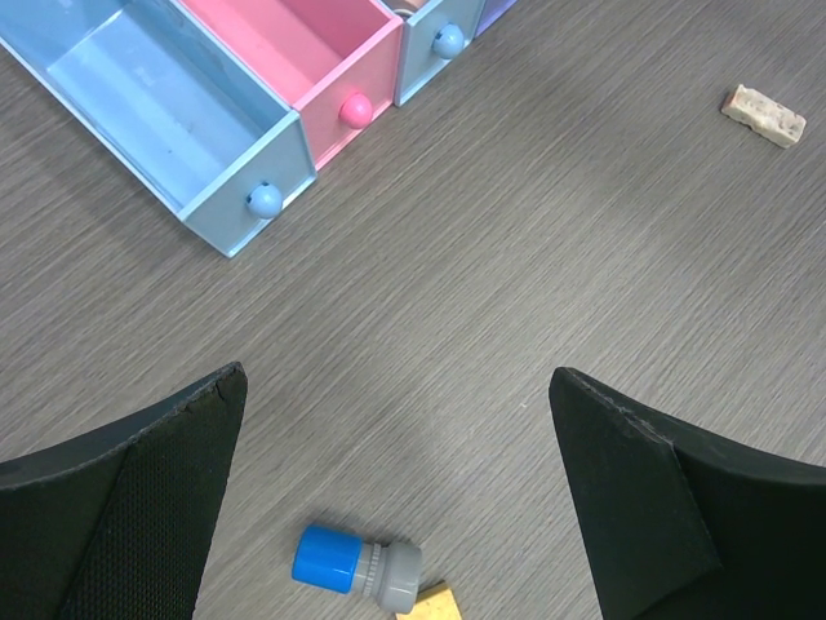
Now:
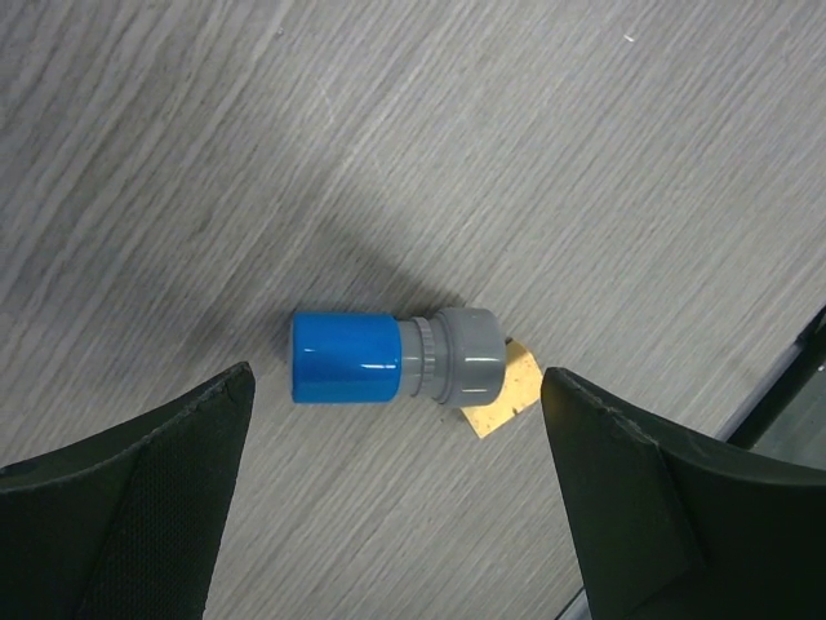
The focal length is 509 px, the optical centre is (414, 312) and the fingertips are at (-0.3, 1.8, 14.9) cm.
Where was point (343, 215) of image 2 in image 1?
[349, 475]
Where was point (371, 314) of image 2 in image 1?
[349, 535]
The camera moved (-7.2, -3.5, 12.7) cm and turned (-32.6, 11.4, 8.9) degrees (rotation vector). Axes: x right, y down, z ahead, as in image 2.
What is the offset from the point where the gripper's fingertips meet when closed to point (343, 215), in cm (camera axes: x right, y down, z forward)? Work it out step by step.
Match in image 1: (349, 475)
Lens distortion: small
Corrected for the turn = (349, 475) rotated by (32.6, -11.4, -8.9) degrees = (246, 195)
Parallax in x = 246 − 343 = -97 px
Pixels from centre = 246 − 414 = -168 px
Depth = (focal length × move right − pixels from centre × move ahead) ÷ parallax = (509 × (-7.2) − (-168) × 12.7) ÷ (-97) = (-3664.8 − (-2133.6)) ÷ (-97) = -1531.2 ÷ (-97) = 15.8 cm
Right of the camera = (x − centre x) × depth ÷ focal length = (343 − 414) × 15.8 ÷ 509 = -2.2 cm
Down from the camera = (y − centre y) × depth ÷ focal length = (215 − 312) × 15.8 ÷ 509 = -3.0 cm
Offset = (right, down, depth) − fingertips = (-2.2, -3.0, 15.8) − (-0.3, 1.8, 14.9) = (-1.9, -4.8, 0.9) cm
If I closed now, would that point be between the fingertips? no
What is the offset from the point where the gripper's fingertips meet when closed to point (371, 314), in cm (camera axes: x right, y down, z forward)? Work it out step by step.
Match in image 1: (349, 535)
Lens distortion: small
Corrected for the turn = (349, 535) rotated by (32.6, -11.4, -8.9) degrees = (262, 250)
Parallax in x = 262 − 371 = -109 px
Pixels from centre = 262 − 414 = -152 px
Depth = (focal length × move right − pixels from centre × move ahead) ÷ parallax = (509 × (-7.2) − (-152) × 12.7) ÷ (-109) = (-3664.8 − (-1930.4)) ÷ (-109) = -1734.4 ÷ (-109) = 15.9 cm
Right of the camera = (x − centre x) × depth ÷ focal length = (371 − 414) × 15.9 ÷ 509 = -1.3 cm
Down from the camera = (y − centre y) × depth ÷ focal length = (314 − 312) × 15.9 ÷ 509 = 0.1 cm
Offset = (right, down, depth) − fingertips = (-1.3, 0.1, 15.9) − (-0.3, 1.8, 14.9) = (-1.0, -1.7, 1.0) cm
If I closed now, would that point be between the fingertips? no
